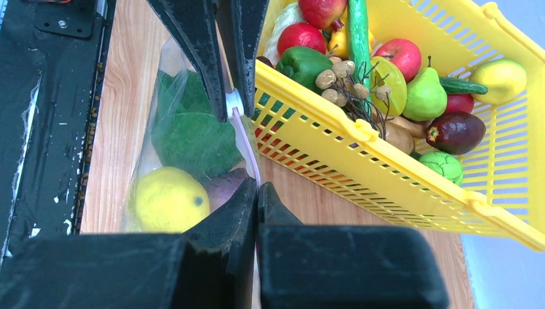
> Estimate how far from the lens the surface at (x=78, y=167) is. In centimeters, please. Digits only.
38
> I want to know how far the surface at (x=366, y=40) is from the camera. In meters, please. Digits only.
0.41
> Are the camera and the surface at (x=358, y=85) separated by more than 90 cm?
No.
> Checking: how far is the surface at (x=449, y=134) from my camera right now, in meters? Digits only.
0.44
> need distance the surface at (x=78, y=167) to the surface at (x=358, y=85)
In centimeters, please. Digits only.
39
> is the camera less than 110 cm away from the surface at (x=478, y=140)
Yes.
